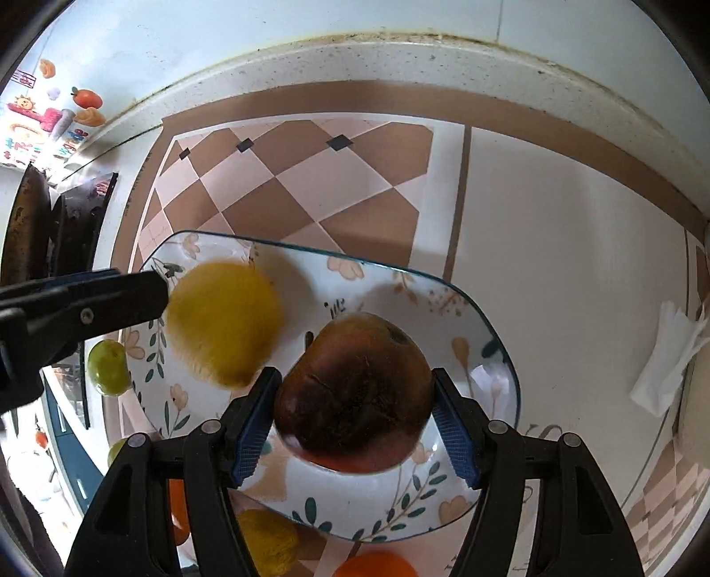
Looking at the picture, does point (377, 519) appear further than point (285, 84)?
No

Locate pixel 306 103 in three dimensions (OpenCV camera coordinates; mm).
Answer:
(-37, -155, 172)

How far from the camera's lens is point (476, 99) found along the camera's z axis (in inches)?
5.49

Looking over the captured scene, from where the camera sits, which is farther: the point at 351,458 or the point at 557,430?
the point at 557,430

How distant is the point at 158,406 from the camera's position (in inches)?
6.60

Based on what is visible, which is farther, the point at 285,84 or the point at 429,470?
the point at 285,84

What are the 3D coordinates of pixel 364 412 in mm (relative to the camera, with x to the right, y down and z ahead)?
(3, 33, 77)

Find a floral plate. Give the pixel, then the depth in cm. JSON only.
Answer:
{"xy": [481, 322], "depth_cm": 11.0}

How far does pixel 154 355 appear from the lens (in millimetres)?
180

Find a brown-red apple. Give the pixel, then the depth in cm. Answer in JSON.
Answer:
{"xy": [355, 395], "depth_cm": 7.9}

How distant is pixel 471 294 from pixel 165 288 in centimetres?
14.4

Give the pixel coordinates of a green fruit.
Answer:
(109, 367)

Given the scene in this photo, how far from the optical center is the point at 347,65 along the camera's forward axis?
0.144m

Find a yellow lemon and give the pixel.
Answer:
[222, 324]

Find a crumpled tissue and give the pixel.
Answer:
[666,355]

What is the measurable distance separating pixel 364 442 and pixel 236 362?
0.073m

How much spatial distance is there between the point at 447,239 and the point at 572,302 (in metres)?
0.086

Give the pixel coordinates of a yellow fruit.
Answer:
(266, 542)

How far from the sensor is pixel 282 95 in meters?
0.176

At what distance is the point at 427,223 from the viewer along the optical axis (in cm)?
14.7

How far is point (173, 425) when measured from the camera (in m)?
0.163

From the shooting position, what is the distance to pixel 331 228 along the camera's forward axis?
0.527 feet

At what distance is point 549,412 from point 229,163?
0.944ft
